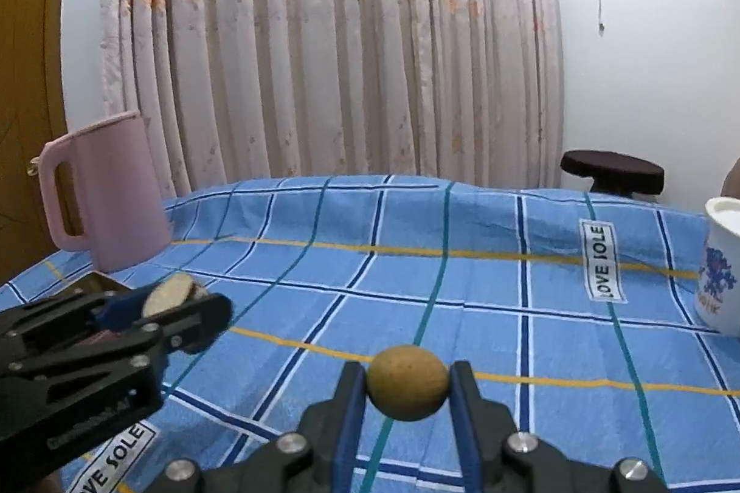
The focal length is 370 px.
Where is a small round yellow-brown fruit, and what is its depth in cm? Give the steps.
Location: (408, 381)
Edge pixels: (408, 344), (408, 421)
Span in pixels = 421 - 344 = 77 px
Real span ~ 2.4 cm
Distance = focal length * real span / span in pixels = 370 * 2.4 / 77 = 11.5 cm
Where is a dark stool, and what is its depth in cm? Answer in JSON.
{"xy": [612, 171], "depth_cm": 167.9}
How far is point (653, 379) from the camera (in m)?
0.202
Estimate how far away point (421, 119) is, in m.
1.465
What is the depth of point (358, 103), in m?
1.297
